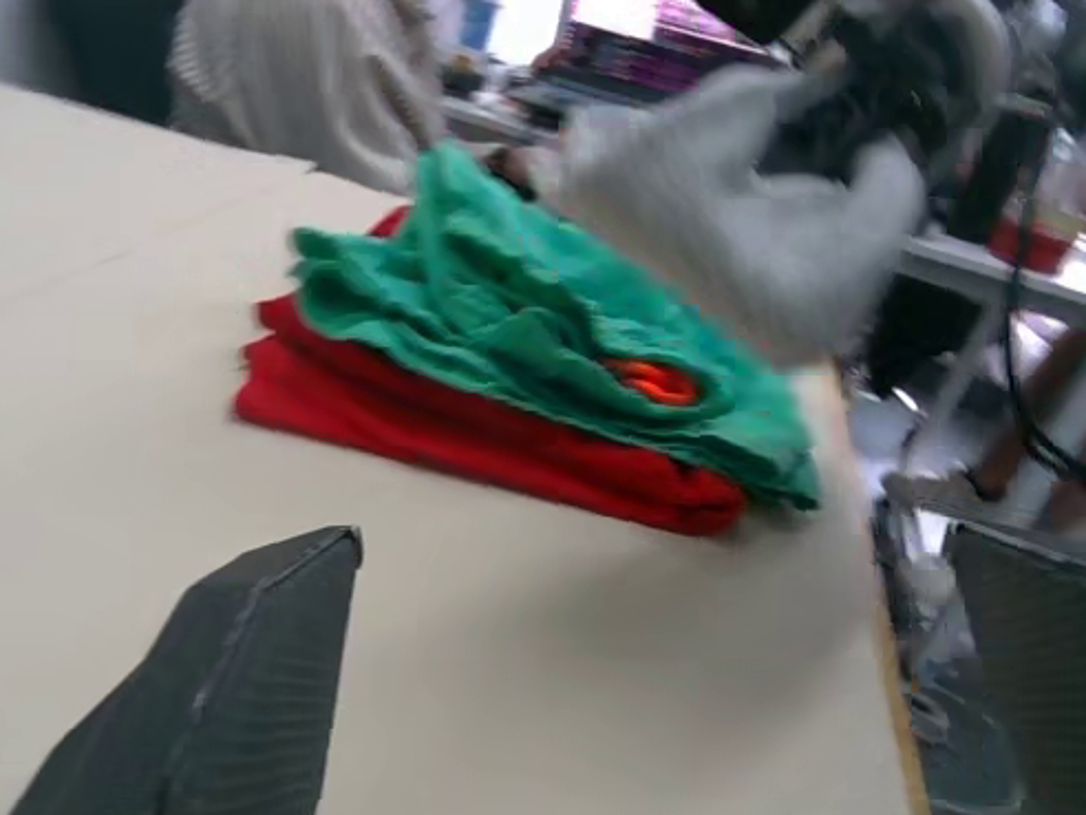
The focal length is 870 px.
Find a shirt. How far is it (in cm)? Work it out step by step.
Position in the image: (301, 51)
Opposite edges: (171, 71), (435, 71)
Size in the image = 435 - 171 = 264 px
Actual size ~ 29.2 cm
Depth = focal length * actual size / size in the image = 870 * 29.2 / 264 = 96.2 cm
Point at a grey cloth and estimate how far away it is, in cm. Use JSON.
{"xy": [786, 259], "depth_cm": 22.1}
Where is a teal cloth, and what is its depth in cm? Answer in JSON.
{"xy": [493, 299], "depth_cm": 36.9}
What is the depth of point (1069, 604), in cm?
7.6
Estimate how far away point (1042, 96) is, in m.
0.316
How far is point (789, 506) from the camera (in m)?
0.356
